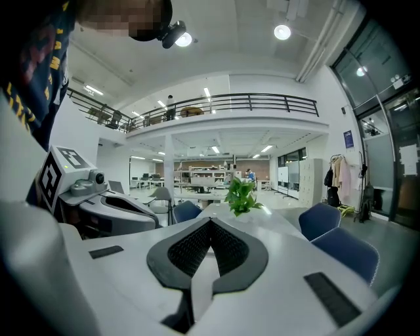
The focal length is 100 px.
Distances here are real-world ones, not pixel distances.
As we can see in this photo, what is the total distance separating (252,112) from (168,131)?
269.3 centimetres

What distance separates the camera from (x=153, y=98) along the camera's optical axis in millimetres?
4942

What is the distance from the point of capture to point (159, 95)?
15.643 ft

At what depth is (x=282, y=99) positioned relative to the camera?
100.15 inches

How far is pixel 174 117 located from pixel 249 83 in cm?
311.7

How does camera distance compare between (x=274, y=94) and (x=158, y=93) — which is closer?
(x=274, y=94)

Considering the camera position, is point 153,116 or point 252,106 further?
point 153,116

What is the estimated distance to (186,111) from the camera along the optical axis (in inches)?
131.05

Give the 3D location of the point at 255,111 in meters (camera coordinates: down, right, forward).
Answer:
(-1.627, 1.286, 2.446)

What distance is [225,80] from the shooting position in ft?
12.840

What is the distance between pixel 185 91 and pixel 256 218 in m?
6.507

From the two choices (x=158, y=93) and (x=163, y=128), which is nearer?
(x=163, y=128)

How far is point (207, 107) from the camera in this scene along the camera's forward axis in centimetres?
318.7

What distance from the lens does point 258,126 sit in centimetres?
250.3

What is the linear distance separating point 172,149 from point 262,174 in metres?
5.434

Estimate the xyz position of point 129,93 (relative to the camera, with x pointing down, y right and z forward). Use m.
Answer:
(-3.995, -4.215, 3.542)

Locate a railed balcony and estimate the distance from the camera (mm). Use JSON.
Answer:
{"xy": [230, 101], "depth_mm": 2906}

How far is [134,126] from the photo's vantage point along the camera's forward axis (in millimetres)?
3762
